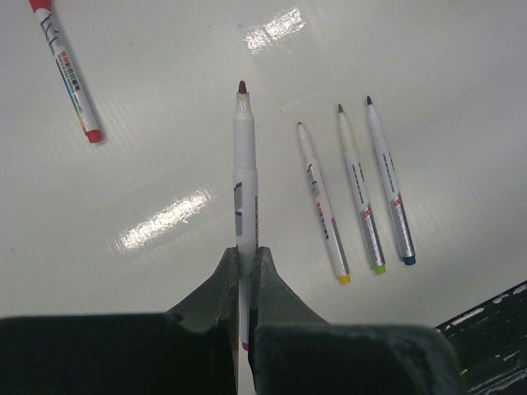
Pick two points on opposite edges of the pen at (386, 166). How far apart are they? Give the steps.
Physical size ≈ 13.2 cm
Edges: (370, 97), (410, 264)
Apparent size = √((410 − 370)² + (264 − 97)²) = 172 px
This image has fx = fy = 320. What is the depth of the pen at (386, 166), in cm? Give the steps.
Distance = focal length × physical size ÷ apparent size = 320 × 13.2 ÷ 172 = 24.6 cm
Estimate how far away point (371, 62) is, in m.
0.244
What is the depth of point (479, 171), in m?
0.252
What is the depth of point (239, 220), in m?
0.126
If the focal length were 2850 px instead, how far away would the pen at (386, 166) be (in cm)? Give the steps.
Distance = focal length × physical size ÷ apparent size = 2850 × 13.2 ÷ 172 = 218.7 cm
